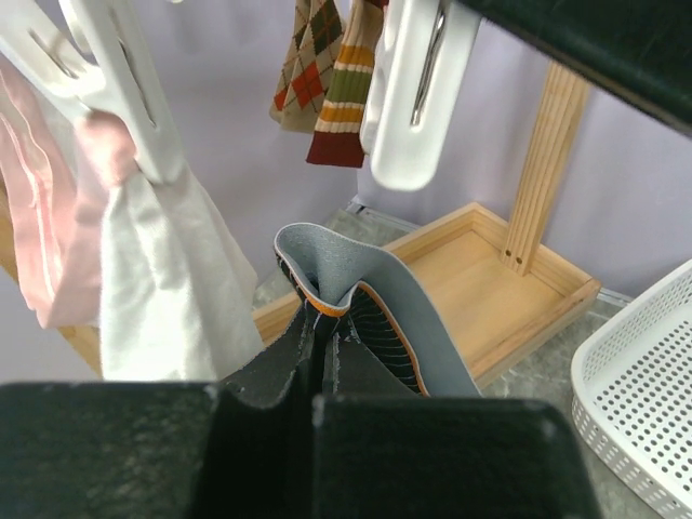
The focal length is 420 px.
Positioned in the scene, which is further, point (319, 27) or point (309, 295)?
point (319, 27)

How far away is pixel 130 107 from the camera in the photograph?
87 mm

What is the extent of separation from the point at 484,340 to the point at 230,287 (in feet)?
1.564

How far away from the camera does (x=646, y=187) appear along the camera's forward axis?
548 millimetres

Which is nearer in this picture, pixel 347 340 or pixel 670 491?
pixel 347 340

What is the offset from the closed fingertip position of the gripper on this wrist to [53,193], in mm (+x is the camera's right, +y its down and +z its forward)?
(-122, -48, 35)

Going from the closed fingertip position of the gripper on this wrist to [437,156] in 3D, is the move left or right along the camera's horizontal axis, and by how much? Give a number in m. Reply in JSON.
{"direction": "right", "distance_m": 0.025}

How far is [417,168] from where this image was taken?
8.9 cm

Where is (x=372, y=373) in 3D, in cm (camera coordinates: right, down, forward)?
(0.6, 2.2, 8.5)

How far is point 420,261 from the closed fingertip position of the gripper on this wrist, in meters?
0.536

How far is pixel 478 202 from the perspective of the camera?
70.1 cm

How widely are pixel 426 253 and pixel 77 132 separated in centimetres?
62.0

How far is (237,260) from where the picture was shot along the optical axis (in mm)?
163

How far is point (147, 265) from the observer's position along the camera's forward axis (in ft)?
0.365

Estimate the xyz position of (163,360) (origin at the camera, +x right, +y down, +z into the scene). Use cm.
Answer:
(-5.4, 2.9, 12.6)

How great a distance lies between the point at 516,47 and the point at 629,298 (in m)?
0.396

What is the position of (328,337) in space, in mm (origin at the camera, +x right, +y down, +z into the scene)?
(-4, 19, 108)

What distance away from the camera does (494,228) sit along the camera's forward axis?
66.7 cm

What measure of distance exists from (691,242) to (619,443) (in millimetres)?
339

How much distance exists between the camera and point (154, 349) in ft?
0.407

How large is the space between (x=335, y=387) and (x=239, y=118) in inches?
19.77

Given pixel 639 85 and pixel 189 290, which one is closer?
pixel 639 85

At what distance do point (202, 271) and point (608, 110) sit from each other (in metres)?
0.568

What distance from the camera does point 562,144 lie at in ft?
1.611

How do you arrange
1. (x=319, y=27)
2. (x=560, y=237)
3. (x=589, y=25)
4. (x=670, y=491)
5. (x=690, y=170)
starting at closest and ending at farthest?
(x=589, y=25) < (x=670, y=491) < (x=319, y=27) < (x=690, y=170) < (x=560, y=237)

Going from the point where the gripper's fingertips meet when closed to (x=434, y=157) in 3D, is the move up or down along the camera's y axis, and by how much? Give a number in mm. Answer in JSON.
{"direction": "up", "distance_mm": 39}

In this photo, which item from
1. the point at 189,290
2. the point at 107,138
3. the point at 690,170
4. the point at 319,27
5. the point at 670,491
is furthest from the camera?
the point at 690,170
